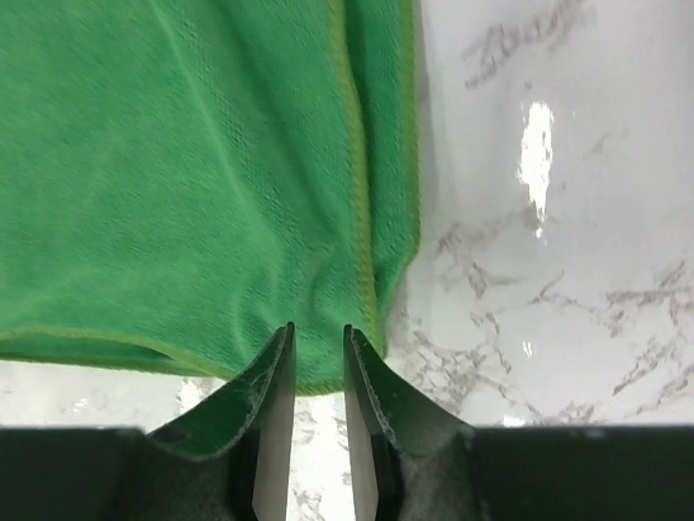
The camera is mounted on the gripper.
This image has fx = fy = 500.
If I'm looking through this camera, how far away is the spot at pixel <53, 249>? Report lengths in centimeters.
20.9 cm
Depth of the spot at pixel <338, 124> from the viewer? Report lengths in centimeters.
16.1 cm
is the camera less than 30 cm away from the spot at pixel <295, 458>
yes
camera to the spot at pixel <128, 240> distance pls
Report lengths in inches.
7.8 in
